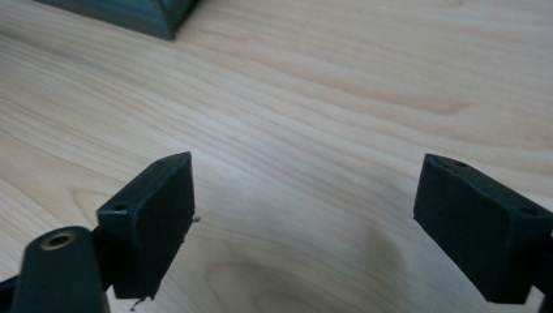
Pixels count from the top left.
From where the picture was taken, the spot at pixel (205, 73) is about 17.3 cm away.
Comparing the spot at pixel (451, 273) and the spot at pixel (146, 288), the more distant object is the spot at pixel (451, 273).
The vector from the spot at pixel (451, 273) to the spot at pixel (205, 73) has a length of 16.0 cm.
